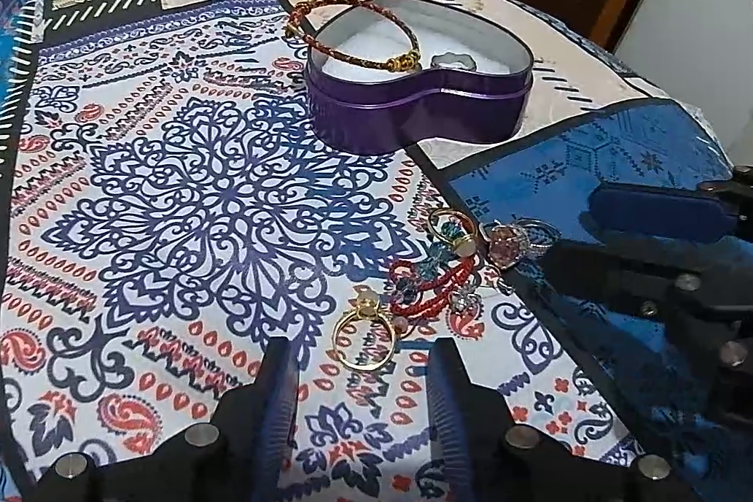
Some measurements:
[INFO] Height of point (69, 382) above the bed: 0.022 meters.
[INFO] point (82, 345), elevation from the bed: 0.021 meters.
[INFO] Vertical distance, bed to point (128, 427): 0.020 meters.
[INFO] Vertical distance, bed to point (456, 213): 0.000 meters.
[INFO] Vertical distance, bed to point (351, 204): 0.000 meters.
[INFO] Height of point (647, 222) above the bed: 0.026 meters.
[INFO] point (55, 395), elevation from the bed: 0.023 meters.
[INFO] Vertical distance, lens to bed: 0.125 meters.
